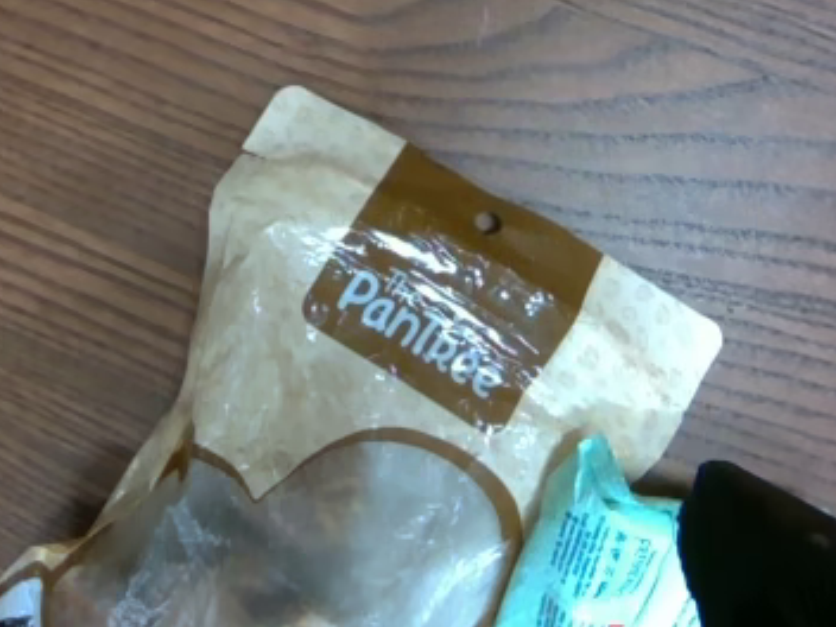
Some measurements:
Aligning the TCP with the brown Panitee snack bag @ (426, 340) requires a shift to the right.
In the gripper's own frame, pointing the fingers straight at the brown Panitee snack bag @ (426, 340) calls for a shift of 35mm right and 57mm down.
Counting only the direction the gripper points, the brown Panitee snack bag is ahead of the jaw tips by 116mm.
